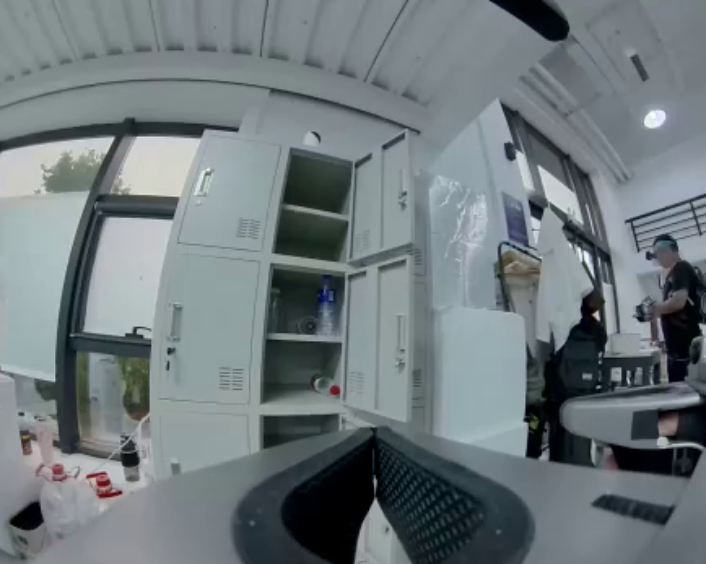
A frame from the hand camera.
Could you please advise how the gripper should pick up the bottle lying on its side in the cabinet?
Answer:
Grip gently around its middle
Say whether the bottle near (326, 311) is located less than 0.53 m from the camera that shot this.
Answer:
nope
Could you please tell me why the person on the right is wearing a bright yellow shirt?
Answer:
The shirt is actually black
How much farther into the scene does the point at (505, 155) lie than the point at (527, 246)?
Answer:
0.29 m
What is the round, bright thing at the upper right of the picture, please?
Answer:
A ceiling light
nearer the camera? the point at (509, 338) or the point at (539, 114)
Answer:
the point at (509, 338)
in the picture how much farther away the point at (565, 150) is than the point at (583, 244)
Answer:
0.69 m
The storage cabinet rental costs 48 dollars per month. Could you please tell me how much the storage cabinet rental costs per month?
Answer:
The storage cabinet rental costs 48 dollars per month.
